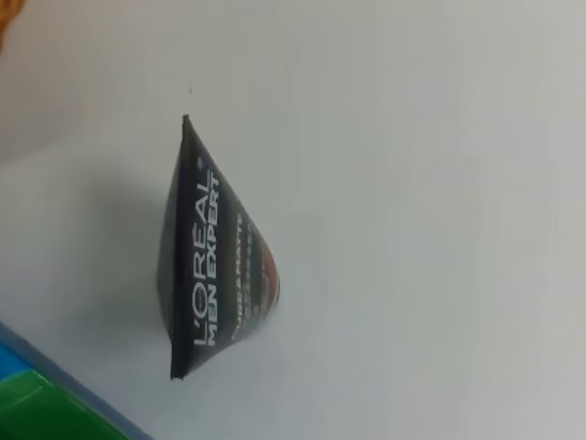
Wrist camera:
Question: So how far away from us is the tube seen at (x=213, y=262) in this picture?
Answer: 10.9 inches

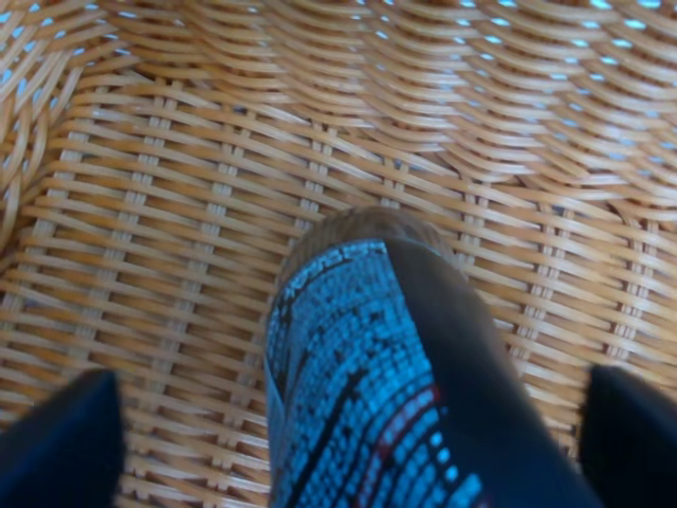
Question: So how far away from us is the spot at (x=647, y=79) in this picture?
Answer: 5.6 inches

